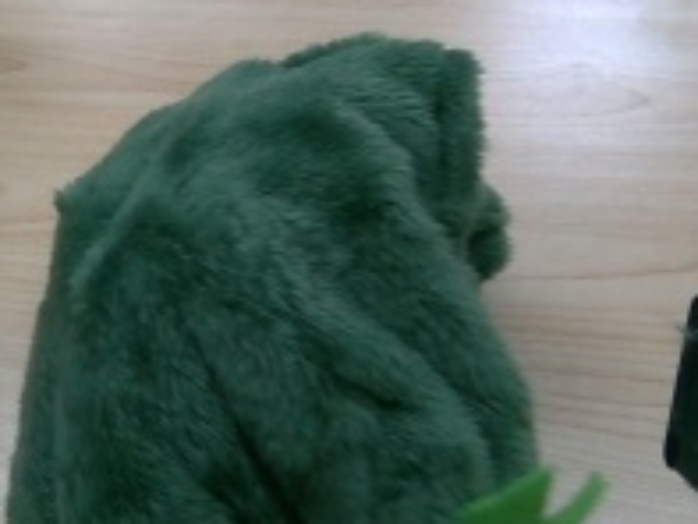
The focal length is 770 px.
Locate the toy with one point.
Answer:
(292,373)

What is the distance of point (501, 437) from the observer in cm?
13.2

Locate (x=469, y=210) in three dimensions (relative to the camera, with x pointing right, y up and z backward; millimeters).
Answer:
(24, 11, -163)

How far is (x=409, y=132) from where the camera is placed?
154mm

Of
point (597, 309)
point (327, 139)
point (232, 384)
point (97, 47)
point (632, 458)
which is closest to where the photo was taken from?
point (232, 384)

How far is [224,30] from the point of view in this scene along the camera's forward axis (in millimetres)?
301

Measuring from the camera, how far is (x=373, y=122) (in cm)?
15.2

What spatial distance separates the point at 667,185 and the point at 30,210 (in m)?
0.204

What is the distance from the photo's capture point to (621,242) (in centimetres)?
23.4

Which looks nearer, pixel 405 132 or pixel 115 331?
pixel 115 331

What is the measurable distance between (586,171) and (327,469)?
0.162m

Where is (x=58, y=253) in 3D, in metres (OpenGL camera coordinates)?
(-0.060, 0.002, -0.152)

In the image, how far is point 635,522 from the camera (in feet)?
0.614

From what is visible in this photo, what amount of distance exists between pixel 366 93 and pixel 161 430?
7.6 cm

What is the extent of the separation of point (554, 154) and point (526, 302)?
0.058 meters

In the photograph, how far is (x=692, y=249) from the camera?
232 millimetres

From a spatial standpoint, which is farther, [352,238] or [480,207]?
[480,207]

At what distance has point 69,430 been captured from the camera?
12.8 cm
